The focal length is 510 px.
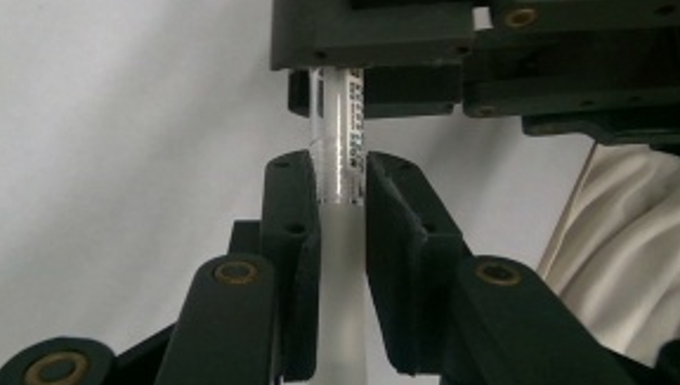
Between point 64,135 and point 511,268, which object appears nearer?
point 511,268

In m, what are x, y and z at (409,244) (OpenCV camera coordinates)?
(0.010, 0.008, 0.079)

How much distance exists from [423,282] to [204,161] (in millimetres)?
96

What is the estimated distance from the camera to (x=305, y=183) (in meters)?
0.090

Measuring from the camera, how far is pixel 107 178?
0.140m

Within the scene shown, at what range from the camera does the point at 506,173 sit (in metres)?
0.213

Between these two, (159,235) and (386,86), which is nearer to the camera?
(386,86)

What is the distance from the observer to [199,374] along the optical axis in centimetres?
5.4

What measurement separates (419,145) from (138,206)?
0.102m

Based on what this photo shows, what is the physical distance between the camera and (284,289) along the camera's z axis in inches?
3.06

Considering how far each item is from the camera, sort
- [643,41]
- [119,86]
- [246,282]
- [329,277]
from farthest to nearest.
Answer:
1. [119,86]
2. [643,41]
3. [329,277]
4. [246,282]

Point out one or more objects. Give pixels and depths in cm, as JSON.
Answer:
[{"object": "pen", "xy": [343, 272], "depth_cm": 9.4}]

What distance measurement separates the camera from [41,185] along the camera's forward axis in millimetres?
132

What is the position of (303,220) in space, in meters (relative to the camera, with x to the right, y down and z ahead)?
(-0.006, 0.004, 0.080)

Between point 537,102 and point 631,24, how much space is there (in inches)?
1.49

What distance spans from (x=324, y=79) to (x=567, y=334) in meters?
0.060

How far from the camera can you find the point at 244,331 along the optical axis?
6.1cm

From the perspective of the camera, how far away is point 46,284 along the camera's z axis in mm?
131
